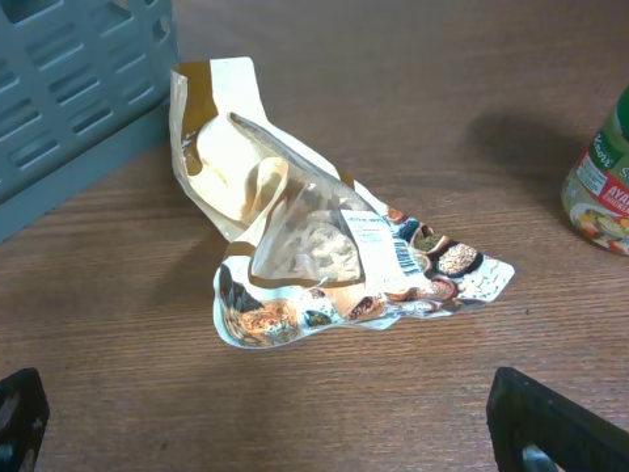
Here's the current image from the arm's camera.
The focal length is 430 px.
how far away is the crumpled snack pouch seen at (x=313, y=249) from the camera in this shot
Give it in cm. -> 18 cm.
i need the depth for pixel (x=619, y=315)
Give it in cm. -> 22 cm.
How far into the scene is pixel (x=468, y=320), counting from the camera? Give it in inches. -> 8 in.
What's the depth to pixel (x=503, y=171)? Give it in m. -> 0.27 m.
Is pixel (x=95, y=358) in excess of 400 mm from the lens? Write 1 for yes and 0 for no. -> 0
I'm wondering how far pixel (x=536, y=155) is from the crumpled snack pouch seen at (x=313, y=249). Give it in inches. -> 7 in.
